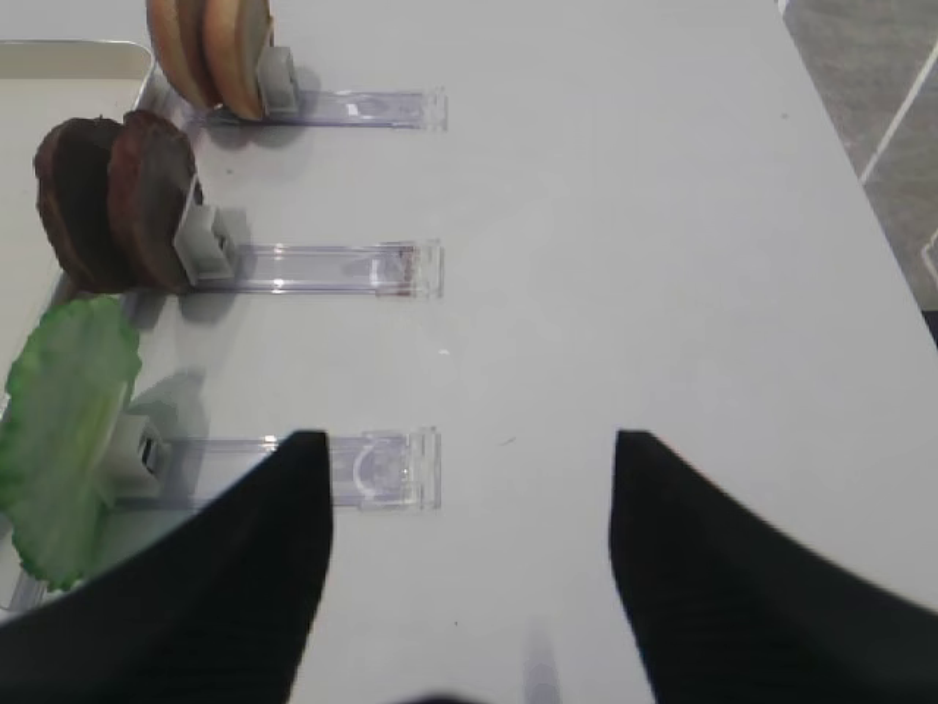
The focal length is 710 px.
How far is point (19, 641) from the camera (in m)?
0.061
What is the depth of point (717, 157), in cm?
47.8
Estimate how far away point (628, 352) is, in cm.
38.6
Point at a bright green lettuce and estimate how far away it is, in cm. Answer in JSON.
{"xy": [69, 382], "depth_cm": 27.2}
